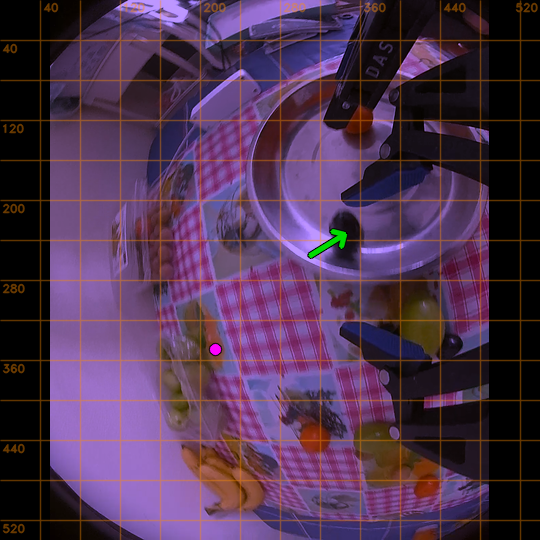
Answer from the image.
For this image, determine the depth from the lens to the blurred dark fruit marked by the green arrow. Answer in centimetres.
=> 17.4 centimetres.
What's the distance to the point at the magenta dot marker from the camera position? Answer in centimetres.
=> 25.8 centimetres.
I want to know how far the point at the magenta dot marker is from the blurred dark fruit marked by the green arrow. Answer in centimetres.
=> 22.2 centimetres.
